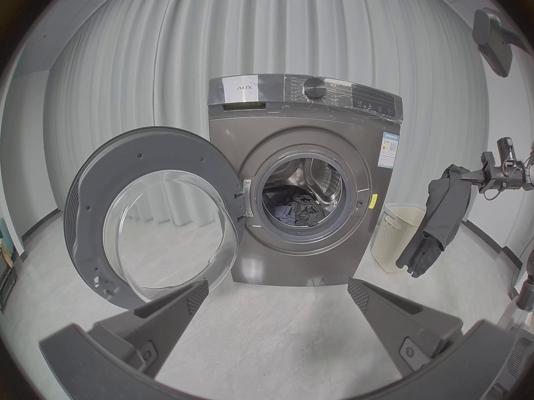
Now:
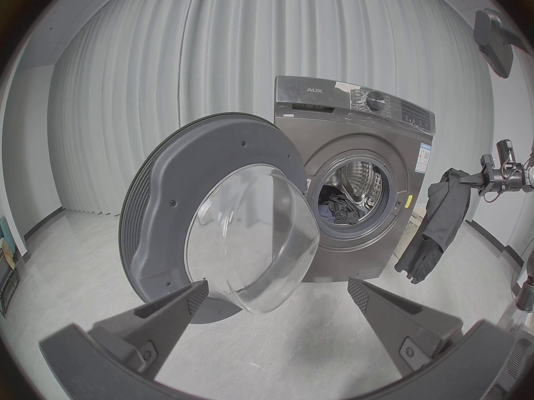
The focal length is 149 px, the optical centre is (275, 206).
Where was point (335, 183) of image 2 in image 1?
[300, 182]
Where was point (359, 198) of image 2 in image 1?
[329, 198]
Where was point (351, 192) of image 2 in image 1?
[320, 191]
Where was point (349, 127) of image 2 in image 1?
[285, 121]
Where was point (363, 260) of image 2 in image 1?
[326, 265]
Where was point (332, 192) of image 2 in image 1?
[296, 192]
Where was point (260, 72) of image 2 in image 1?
[227, 74]
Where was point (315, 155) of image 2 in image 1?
[252, 154]
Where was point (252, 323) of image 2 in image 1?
[208, 322]
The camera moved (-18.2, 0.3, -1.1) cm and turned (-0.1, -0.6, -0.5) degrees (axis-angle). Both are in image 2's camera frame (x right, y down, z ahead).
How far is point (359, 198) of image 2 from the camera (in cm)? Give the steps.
Same point in image 1: (329, 198)
Lens distortion: too large to triangulate
Depth by eye ≈ 78.9 cm
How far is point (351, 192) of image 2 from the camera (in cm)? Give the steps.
Same point in image 1: (320, 191)
Lens distortion: too large to triangulate
Depth by eye ≈ 76.9 cm
